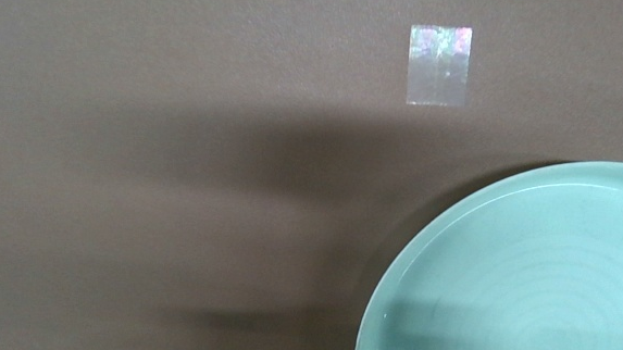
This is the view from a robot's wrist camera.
quick one: does the pale green plate located at (x=547, y=285) move right or left to get to the small pale scrap? Answer: left
Is the small pale scrap too wide for the robot's fingers, which open to 0.01 m? (Y/N) Answer: Y
With the pale green plate located at (x=547, y=285) as the fixed target, is the small pale scrap moved down or up in the image? Answer: down
